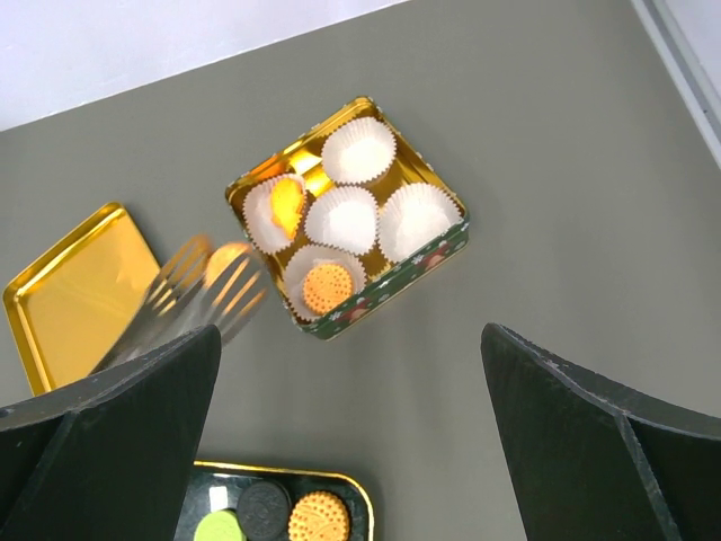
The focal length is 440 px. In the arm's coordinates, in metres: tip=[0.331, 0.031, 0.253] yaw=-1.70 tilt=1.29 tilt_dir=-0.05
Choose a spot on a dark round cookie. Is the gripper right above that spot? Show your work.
Dark round cookie: pixel (264, 502)
Spot straight below the gripper: (425, 411)
Error right in the picture ≈ -0.131 m
Error up in the picture ≈ -0.069 m
Picture right, in the arm's axes = (cos(yaw), sin(yaw)) = (cos(-1.70), sin(-1.70)) = (-0.129, -0.992)
Picture up, in the arm's axes = (-sin(yaw), cos(yaw)) = (0.992, -0.129)
Move = error right × picture right + error up × picture up = -0.131 × (-0.129, -0.992) + (-0.069) × (0.992, -0.129) = (-0.052, 0.139) m
Goal = tip + move = (0.331, 0.031) + (-0.052, 0.139) = (0.279, 0.170) m
Length of the move = √((-0.052)² + 0.139²) = 0.148 m
Lined up (within 0.02 m)? 0.148 ≥ 0.02, so no
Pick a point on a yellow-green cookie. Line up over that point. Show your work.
Yellow-green cookie: pixel (214, 521)
Spot straight below the gripper: (425, 411)
Error right in the picture ≈ -0.176 m
Error up in the picture ≈ -0.085 m
Picture right, in the arm's axes = (cos(yaw), sin(yaw)) = (cos(-1.70), sin(-1.70)) = (-0.129, -0.992)
Picture up, in the arm's axes = (-sin(yaw), cos(yaw)) = (0.992, -0.129)
Move = error right × picture right + error up × picture up = -0.176 × (-0.129, -0.992) + (-0.085) × (0.992, -0.129) = (-0.062, 0.186) m
Goal = tip + move = (0.331, 0.031) + (-0.062, 0.186) = (0.269, 0.217) m
Length of the move = √((-0.062)² + 0.186²) = 0.196 m
Lined up before moving (within 0.02 m)? 0.196 ≥ 0.02, so no
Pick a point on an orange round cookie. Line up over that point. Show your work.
Orange round cookie: pixel (319, 519)
Spot straight below the gripper: (425, 411)
Error right in the picture ≈ -0.084 m
Error up in the picture ≈ -0.081 m
Picture right, in the arm's axes = (cos(yaw), sin(yaw)) = (cos(-1.70), sin(-1.70)) = (-0.129, -0.992)
Picture up, in the arm's axes = (-sin(yaw), cos(yaw)) = (0.992, -0.129)
Move = error right × picture right + error up × picture up = -0.084 × (-0.129, -0.992) + (-0.081) × (0.992, -0.129) = (-0.070, 0.094) m
Goal = tip + move = (0.331, 0.031) + (-0.070, 0.094) = (0.261, 0.125) m
Length of the move = √((-0.070)² + 0.094²) = 0.117 m
Lined up before moving (within 0.02 m)? 0.117 ≥ 0.02, so no
